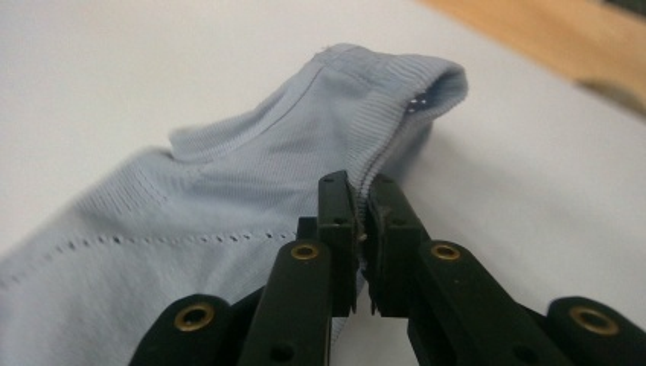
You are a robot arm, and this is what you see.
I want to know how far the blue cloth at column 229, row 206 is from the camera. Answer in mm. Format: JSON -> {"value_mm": 143}
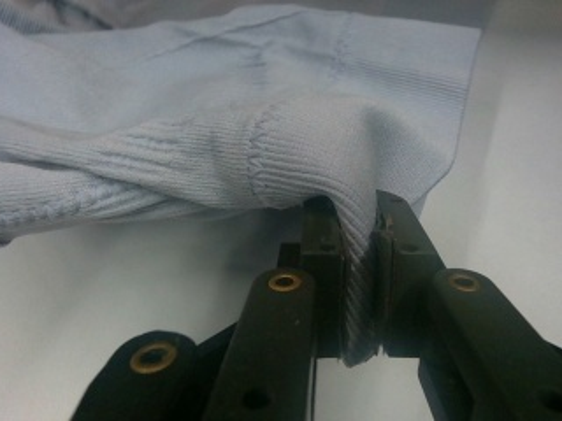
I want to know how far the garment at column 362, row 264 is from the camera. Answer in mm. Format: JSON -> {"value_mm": 91}
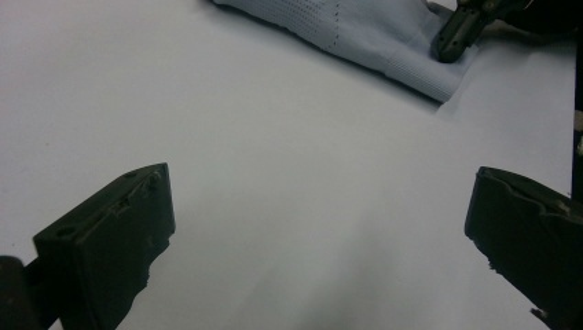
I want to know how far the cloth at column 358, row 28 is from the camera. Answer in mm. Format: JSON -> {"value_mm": 251}
